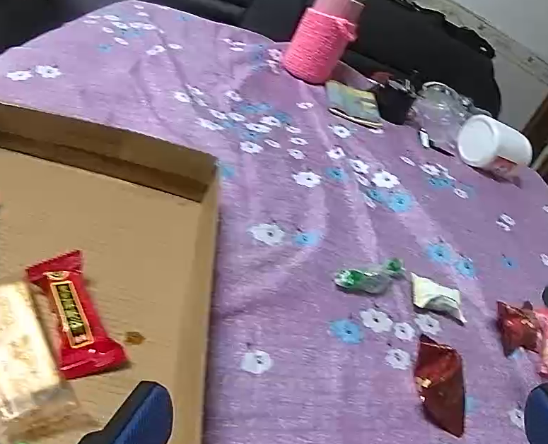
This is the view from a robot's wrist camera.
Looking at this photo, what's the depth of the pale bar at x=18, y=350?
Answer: The camera is 17.9 cm from the pale bar at x=18, y=350.
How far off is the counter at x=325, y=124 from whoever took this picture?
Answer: That's 52.3 cm.
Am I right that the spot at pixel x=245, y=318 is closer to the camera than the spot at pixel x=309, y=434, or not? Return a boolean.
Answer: false
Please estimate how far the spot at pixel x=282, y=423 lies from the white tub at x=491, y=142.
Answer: The distance is about 55.8 cm.
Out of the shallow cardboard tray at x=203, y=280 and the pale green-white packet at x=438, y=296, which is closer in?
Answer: the shallow cardboard tray
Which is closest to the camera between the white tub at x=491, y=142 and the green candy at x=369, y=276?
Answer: The green candy is closer to the camera.
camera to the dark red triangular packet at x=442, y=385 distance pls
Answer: Looks like 25.7 cm.
